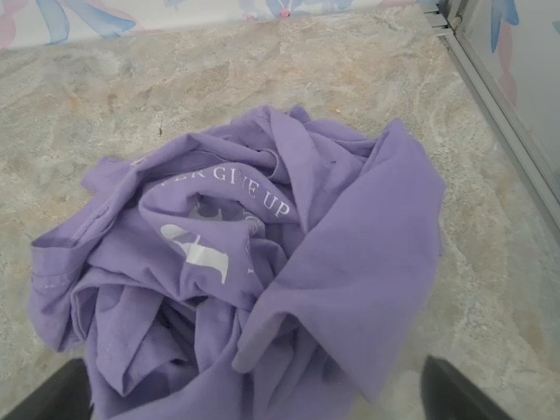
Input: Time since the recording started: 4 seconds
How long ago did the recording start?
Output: 4 seconds ago
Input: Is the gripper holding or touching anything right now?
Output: No, the gripper doesn't appear to be holding or touching anything.
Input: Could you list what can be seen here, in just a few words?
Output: Crumpled purple fabric, stone-patterned surface, floral-patterned panels, metal track, dark gripper tips
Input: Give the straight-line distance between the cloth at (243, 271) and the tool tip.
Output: Close to 9.4 cm.
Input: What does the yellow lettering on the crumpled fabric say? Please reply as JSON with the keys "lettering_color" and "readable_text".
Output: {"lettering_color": "white, not yellow", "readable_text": "GIVE UP"}
